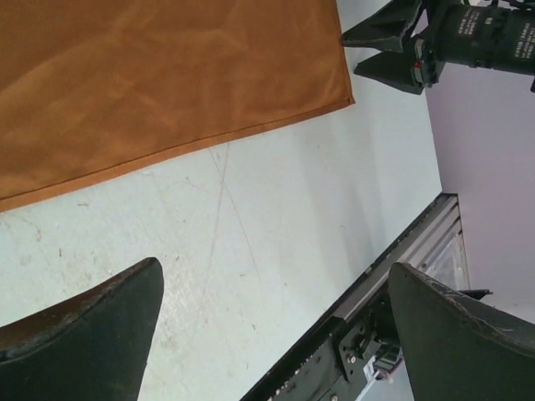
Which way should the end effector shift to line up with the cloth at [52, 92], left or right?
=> left
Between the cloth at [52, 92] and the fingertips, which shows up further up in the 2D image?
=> the cloth at [52, 92]
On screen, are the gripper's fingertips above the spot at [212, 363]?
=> yes
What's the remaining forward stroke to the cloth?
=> 157 millimetres
